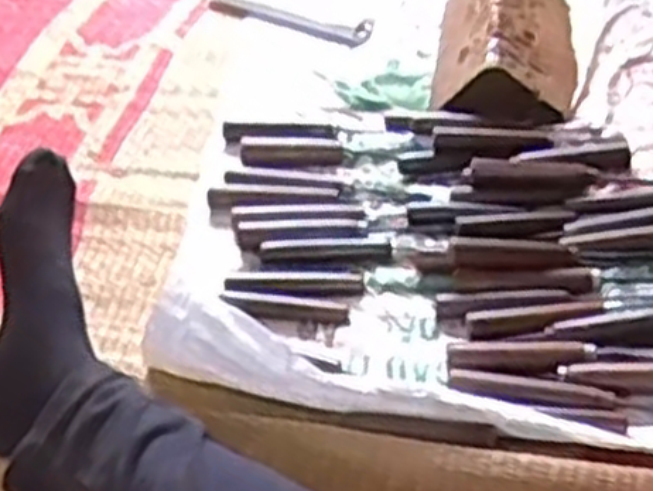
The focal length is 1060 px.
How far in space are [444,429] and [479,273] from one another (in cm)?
14.6

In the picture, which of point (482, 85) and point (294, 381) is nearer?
point (294, 381)

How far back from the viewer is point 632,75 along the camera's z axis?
3.239ft

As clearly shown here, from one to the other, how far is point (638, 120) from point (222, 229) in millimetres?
388

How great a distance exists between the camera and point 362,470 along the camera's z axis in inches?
28.50

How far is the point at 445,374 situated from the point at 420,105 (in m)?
0.325

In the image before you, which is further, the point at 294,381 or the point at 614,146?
the point at 614,146

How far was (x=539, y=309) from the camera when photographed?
0.800 meters

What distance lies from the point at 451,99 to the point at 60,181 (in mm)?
355

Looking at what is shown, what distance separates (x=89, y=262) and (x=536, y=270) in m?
0.364

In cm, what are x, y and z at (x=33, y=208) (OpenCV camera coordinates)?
(-20.3, -2.7, 77.5)

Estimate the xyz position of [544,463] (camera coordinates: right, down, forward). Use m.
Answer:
(0.143, 0.143, 0.690)

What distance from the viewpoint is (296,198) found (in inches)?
36.40

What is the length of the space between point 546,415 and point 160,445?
9.96 inches

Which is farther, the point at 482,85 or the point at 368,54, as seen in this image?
the point at 368,54

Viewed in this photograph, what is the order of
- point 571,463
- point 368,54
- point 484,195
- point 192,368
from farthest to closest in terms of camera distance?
point 368,54, point 484,195, point 192,368, point 571,463

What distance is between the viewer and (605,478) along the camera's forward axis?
2.234ft

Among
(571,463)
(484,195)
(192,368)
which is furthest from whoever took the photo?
(484,195)

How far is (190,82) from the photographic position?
42.01 inches

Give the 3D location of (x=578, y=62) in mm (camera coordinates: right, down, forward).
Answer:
(250, -181, 1027)

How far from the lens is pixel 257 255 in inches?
34.58

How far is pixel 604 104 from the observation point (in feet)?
3.141

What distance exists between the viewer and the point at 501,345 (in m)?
0.775
